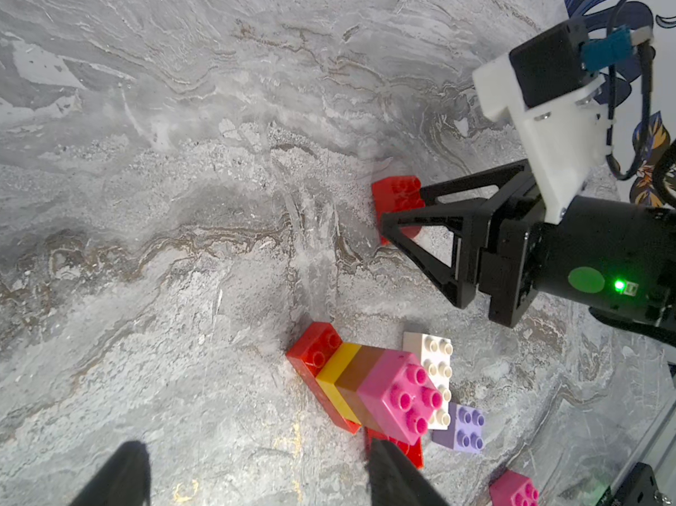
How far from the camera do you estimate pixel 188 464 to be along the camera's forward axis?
0.200 m

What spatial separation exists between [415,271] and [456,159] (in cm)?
12.0

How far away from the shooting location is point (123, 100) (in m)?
0.197

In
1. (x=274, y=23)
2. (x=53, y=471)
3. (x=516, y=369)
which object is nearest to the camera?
(x=53, y=471)

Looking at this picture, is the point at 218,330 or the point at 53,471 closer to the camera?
the point at 53,471

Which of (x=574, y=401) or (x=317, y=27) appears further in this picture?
(x=574, y=401)

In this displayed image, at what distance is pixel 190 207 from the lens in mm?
216

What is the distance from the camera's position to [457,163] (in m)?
0.385

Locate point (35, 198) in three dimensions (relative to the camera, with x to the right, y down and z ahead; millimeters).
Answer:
(-154, -26, 164)

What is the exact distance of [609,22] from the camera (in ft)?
1.988

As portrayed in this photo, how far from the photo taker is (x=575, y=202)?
0.861 ft

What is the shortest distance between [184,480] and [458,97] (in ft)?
1.263

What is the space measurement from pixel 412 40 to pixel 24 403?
0.393m

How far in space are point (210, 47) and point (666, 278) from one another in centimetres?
28.9

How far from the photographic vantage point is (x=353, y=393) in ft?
0.709

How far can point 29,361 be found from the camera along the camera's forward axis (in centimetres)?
15.6

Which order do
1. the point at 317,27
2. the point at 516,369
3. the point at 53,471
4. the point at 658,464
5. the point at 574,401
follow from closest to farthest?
the point at 53,471
the point at 317,27
the point at 516,369
the point at 574,401
the point at 658,464

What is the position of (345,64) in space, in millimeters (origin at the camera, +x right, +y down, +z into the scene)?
(3, -143, 309)

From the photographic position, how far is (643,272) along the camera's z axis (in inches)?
9.49

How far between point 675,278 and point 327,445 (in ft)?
0.696

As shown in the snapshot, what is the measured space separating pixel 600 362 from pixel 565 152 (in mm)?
364

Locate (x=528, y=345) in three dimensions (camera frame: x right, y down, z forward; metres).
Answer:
(0.182, 0.086, 0.421)
